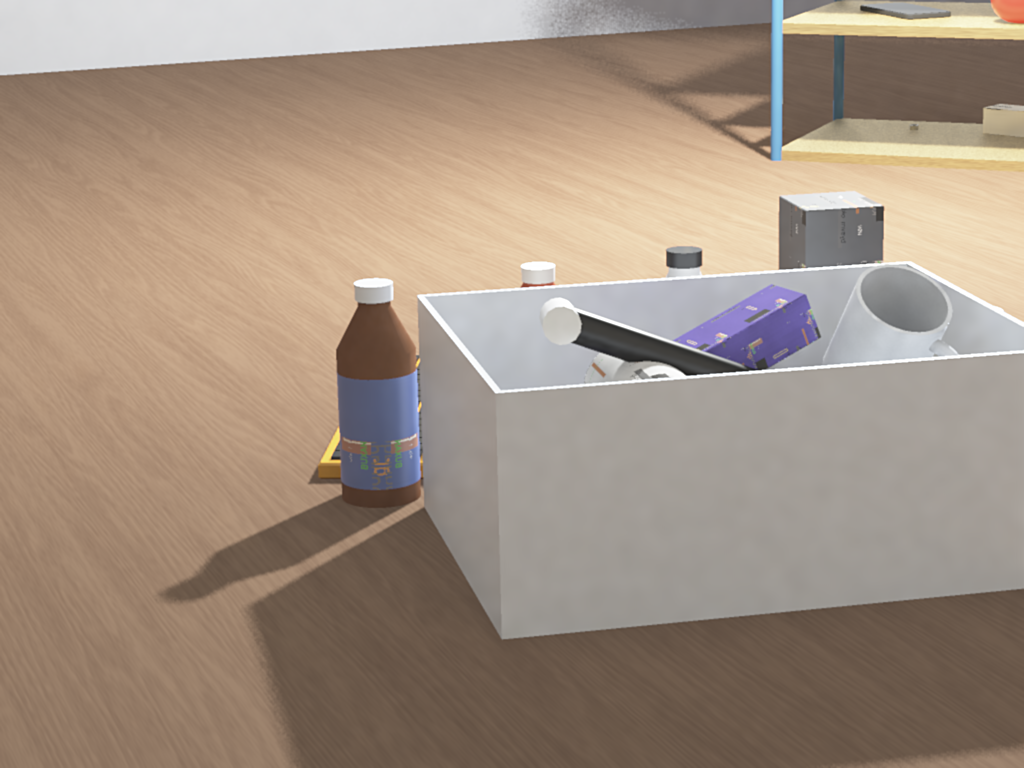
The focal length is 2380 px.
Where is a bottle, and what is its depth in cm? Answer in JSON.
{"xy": [377, 403], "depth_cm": 184.8}
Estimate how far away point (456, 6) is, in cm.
483.9
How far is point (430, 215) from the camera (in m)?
3.055
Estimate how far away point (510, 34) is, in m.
4.896
